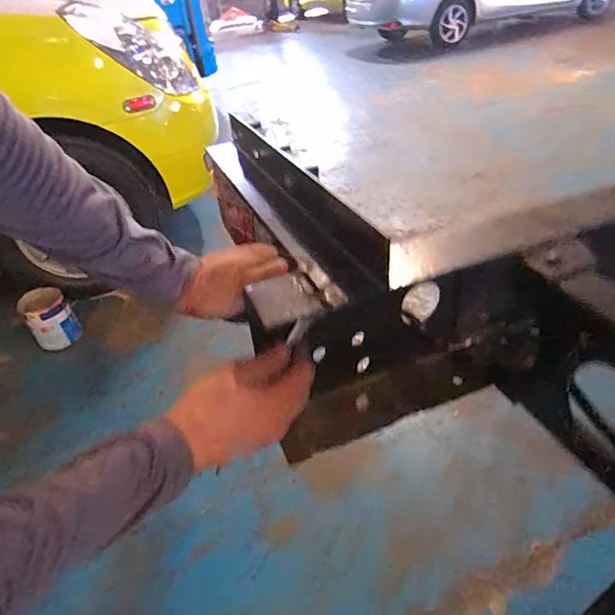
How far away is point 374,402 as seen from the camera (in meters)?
0.485

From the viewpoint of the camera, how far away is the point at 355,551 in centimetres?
104.9

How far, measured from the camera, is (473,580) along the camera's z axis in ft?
3.360

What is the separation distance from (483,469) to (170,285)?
1118 millimetres

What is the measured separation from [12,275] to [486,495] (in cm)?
204.4

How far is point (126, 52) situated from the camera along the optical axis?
1784mm

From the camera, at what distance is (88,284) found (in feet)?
6.816

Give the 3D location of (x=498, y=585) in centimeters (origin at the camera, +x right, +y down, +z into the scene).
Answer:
(42.2, 61.3, 100.6)

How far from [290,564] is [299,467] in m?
0.257

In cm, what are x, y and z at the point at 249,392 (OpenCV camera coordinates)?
(-4.6, 6.8, 36.1)

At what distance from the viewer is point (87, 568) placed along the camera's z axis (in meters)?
1.006

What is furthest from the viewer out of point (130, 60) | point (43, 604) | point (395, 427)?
point (130, 60)

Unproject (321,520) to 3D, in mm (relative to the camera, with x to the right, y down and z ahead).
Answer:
(33, 514, 1100)

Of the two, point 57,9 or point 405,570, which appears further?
point 57,9

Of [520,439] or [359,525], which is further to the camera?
[520,439]

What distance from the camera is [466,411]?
1.324m

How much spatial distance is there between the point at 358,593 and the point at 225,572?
0.305 m

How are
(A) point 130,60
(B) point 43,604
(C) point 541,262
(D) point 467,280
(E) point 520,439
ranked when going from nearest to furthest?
(C) point 541,262, (D) point 467,280, (B) point 43,604, (E) point 520,439, (A) point 130,60

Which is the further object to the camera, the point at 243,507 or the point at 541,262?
the point at 243,507

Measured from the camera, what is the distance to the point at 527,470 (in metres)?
1.192

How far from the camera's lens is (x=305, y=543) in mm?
1072

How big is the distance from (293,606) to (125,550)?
1.317ft

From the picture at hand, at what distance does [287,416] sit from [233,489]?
2.903 feet
